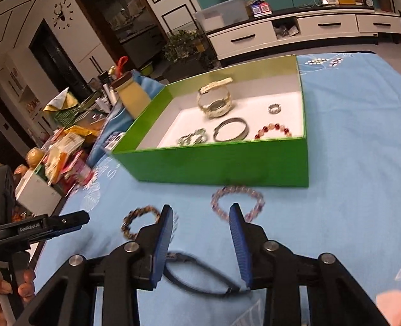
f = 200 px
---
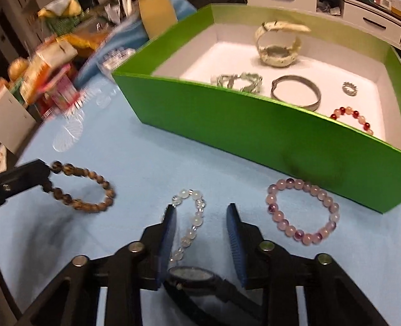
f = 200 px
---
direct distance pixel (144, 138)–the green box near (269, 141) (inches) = 5.2
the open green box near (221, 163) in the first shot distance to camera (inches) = 8.1
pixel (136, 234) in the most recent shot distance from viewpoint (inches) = 5.9
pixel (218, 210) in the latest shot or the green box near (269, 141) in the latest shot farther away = pixel (218, 210) in the latest shot
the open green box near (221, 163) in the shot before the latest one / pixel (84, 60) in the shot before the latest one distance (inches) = 126.1
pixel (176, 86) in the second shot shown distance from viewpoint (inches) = 5.0
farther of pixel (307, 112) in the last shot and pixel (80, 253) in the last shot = pixel (80, 253) in the last shot
